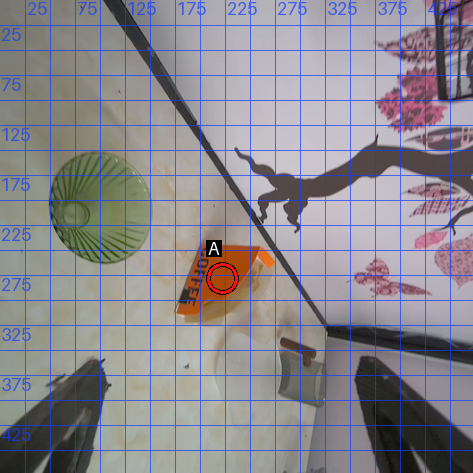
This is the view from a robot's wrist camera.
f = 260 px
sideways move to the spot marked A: 0.7 centimeters to the left.
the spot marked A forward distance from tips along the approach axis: 24.6 centimeters.
